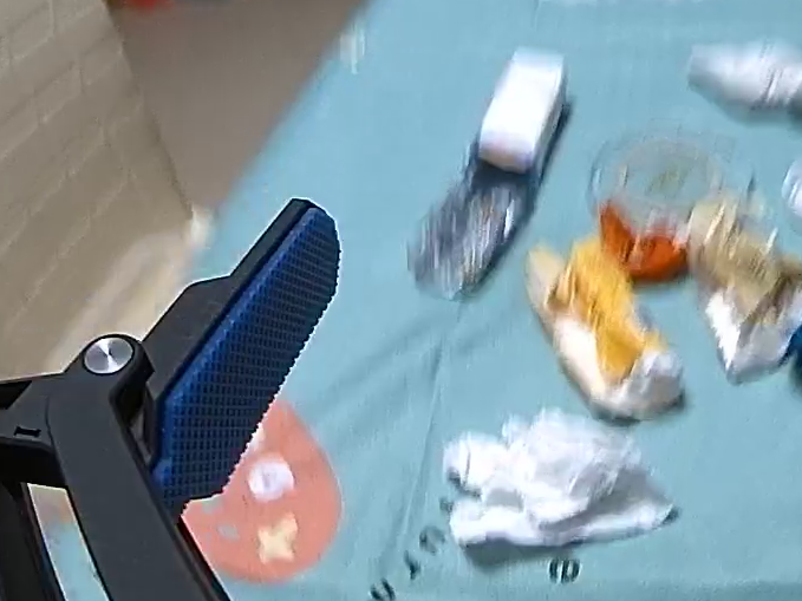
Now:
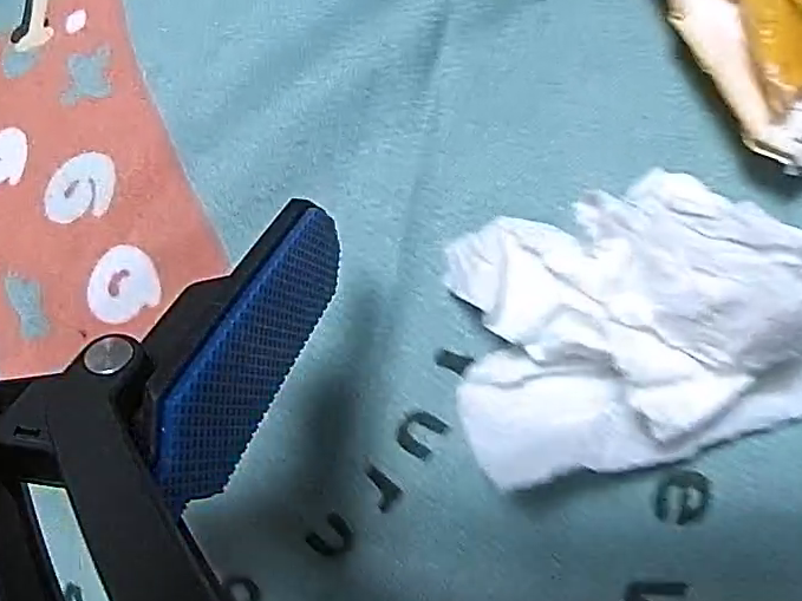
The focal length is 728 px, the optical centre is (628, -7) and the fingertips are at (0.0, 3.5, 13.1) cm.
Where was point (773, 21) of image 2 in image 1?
[602, 341]
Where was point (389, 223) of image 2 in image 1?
[416, 445]
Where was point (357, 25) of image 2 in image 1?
[394, 355]
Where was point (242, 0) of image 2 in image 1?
[330, 344]
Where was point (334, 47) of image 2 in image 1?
[382, 366]
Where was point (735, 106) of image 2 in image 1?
[587, 386]
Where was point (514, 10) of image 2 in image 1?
[476, 346]
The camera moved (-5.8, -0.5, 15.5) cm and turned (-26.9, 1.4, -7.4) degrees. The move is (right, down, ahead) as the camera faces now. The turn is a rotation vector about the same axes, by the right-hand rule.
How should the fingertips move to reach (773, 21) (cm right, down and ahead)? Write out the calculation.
Match in image 1: (602, 341)
Lens distortion: significant, but it mostly cancels in the depth
Without the rotation = (602, 341) rotated by (26.9, -1.4, 7.4) degrees = (568, -30)
Disparity in x = 568 - 773 = -205 px
Pixels from centre = 568 - 628 = -60 px
Depth = (focal length × move right - pixels from centre × move ahead) / disparity = (728 × (-5.8) - (-60) × 15.5) / (-205) = (-4222.4 - (-930)) / (-205) = -3292.4 / (-205) = 16.1 cm
Right of the camera = (x - centre x) × depth / focal length = (773 - 628) × 16.1 / 728 = 3.2 cm
Down from the camera = (y - centre y) × depth / focal length = (21 - (-7)) × 16.1 / 728 = 0.6 cm
From the fingertips = (right, down, depth) - fingertips = (3.2, 0.6, 16.1) - (0.0, 3.5, 13.1) = (3.2, -2.9, 3.0) cm
Between the fingers? no
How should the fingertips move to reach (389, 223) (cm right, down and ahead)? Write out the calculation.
Match in image 1: (416, 445)
Lens distortion: too large to triangulate
Depth ≈ 13.7 cm
Right of the camera ≈ -4.9 cm
Down from the camera ≈ 4.7 cm
From the fingertips = (right, down, depth) - fingertips = (-4.9, 4.7, 13.7) - (0.0, 3.5, 13.1) = (-4.9, 1.2, 0.6) cm
Between the fingers? maybe
